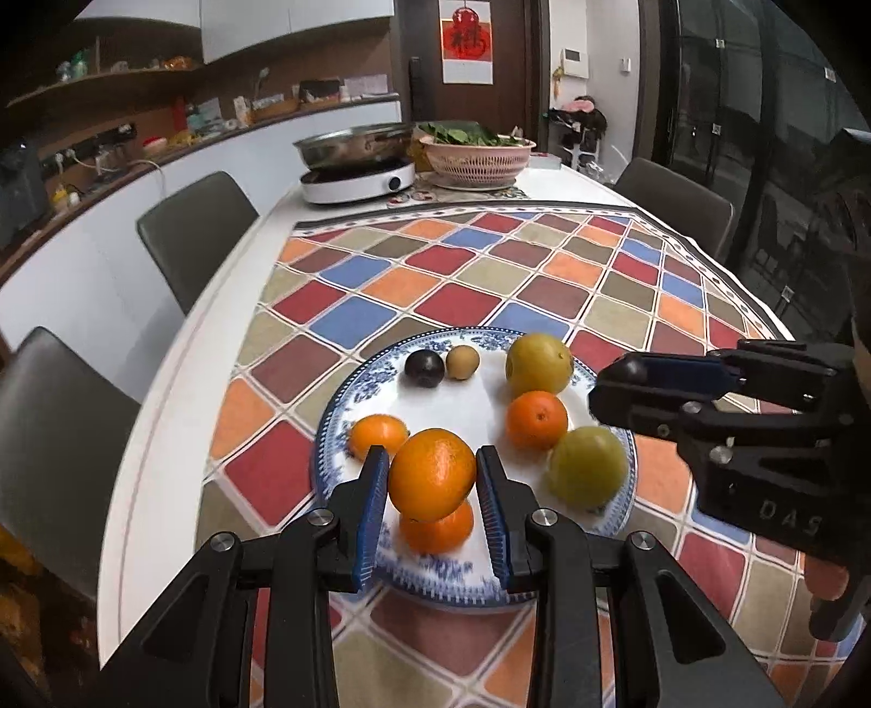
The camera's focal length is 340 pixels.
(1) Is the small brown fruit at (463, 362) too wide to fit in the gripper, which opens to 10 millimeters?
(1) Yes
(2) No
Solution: 1
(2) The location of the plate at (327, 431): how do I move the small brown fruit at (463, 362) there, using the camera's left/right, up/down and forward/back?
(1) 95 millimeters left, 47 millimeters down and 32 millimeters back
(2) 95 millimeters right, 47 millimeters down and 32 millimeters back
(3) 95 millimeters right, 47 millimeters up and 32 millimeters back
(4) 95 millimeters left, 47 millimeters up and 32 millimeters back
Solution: 1
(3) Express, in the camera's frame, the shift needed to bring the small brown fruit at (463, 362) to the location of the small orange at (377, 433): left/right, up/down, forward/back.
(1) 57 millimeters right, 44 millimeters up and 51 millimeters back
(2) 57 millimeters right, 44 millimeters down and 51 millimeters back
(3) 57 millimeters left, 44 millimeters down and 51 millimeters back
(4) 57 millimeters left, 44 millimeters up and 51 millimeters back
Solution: 3
